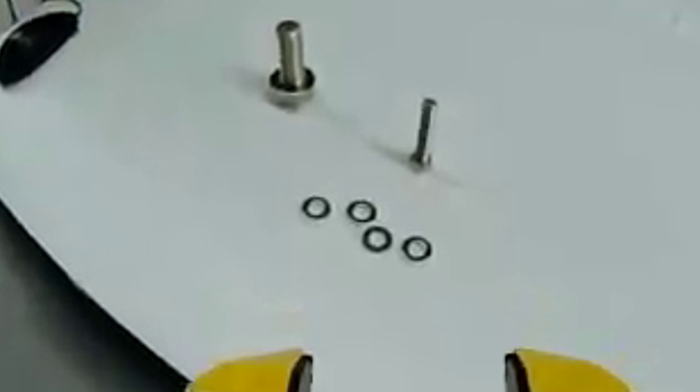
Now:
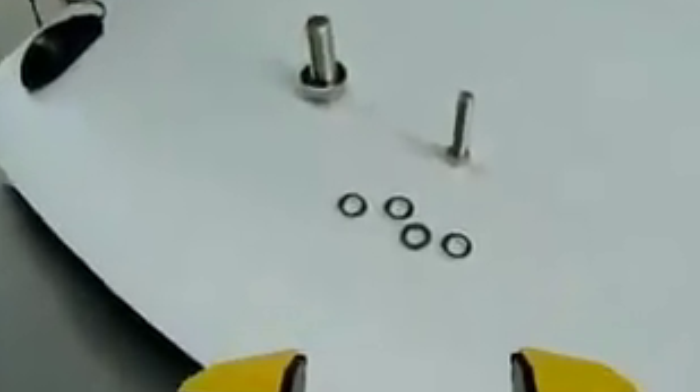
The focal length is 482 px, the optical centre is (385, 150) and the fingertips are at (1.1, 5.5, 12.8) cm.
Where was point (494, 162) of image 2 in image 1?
[459, 169]
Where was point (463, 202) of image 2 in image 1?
[426, 208]
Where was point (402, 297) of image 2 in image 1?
[365, 300]
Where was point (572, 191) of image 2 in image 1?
[534, 199]
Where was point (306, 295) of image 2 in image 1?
[271, 297]
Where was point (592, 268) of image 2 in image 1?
[555, 274]
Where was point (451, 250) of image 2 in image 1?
[411, 253]
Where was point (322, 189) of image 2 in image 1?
[287, 192]
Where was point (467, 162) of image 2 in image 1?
[430, 168]
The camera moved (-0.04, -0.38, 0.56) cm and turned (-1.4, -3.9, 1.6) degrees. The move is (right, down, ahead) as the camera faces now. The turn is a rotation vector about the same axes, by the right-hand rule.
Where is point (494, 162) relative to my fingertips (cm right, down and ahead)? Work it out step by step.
In image 1: (459, 169)
Lens distortion: small
Without the rotation = (459, 169) rotated by (1.4, 3.9, -1.6) degrees = (493, 155)
Shift in y = 155 - 162 = -7 px, too small to triangulate
Depth by eye: about 32.9 cm
Right of the camera: about 7.6 cm
Down from the camera: about 0.8 cm
From the fingertips = (right, down, depth) - fingertips = (7.6, 0.8, 32.9) - (1.1, 5.5, 12.8) = (6.5, -4.7, 20.1) cm
If I closed now, would that point be between the fingertips? no
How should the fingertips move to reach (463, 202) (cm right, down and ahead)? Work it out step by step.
In image 1: (426, 208)
Lens distortion: small
Without the rotation = (426, 208) rotated by (1.4, 3.9, -1.6) degrees = (461, 195)
Shift in y = 195 - 202 = -7 px, too small to triangulate
Depth by eye: about 30.8 cm
Right of the camera = (x - centre x) * depth / focal length = (463 - 385) * 30.8 / 482 = 5.0 cm
Down from the camera = (y - centre y) * depth / focal length = (202 - 150) * 30.8 / 482 = 3.3 cm
From the fingertips = (right, down, depth) - fingertips = (5.0, 3.3, 30.8) - (1.1, 5.5, 12.8) = (3.9, -2.2, 18.0) cm
If I closed now, would that point be between the fingertips? no
